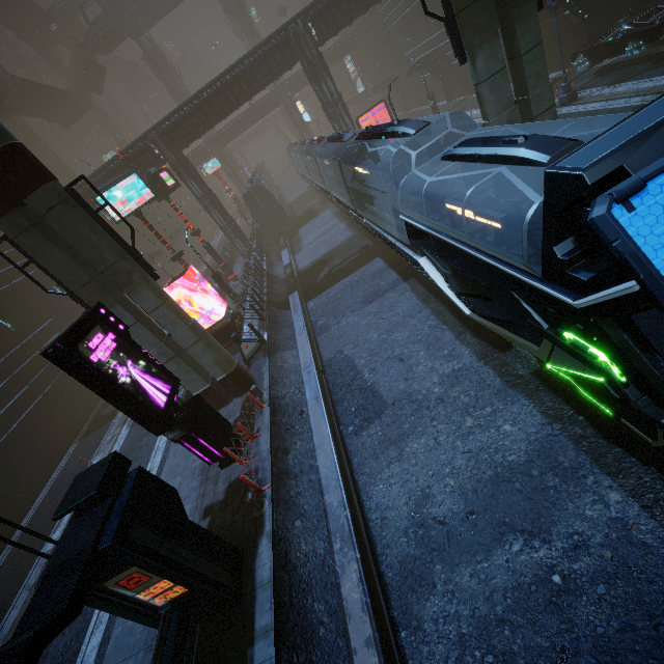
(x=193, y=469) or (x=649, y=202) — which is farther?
(x=193, y=469)

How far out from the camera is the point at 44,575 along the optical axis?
5707 millimetres

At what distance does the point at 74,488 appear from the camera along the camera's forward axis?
671cm

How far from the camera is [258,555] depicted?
7887 mm

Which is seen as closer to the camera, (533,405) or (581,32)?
(533,405)

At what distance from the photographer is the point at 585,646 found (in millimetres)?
5047

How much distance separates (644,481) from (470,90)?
38310mm

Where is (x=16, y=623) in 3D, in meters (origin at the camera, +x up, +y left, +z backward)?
(-9.46, 10.27, -10.79)

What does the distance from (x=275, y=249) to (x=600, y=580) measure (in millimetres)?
30860

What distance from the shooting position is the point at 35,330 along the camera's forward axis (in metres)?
22.9

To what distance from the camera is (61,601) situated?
498 cm

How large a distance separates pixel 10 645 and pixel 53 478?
17499 millimetres

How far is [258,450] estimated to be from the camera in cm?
1064

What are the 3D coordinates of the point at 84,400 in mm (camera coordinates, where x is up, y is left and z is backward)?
(-4763, 17084, -22922)

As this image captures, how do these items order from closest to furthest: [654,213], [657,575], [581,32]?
[654,213] → [657,575] → [581,32]

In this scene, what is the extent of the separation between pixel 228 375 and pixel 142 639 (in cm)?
766

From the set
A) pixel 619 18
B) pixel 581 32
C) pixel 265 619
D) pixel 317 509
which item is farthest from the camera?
pixel 581 32

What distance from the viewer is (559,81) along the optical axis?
2128 cm

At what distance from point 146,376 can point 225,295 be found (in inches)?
706

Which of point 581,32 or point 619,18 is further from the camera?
point 581,32

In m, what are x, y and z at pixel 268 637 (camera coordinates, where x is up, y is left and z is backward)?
(-5.95, 1.24, -6.47)

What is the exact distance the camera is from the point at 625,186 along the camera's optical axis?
313 centimetres

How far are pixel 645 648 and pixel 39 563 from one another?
18.0m
